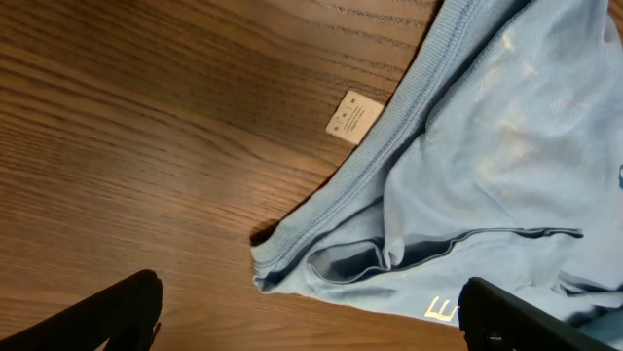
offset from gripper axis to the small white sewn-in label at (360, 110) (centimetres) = right: 2.7, then up: 2.8
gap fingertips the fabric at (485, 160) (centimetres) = 14.8
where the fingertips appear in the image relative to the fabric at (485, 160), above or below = below
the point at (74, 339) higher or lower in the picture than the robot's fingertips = lower
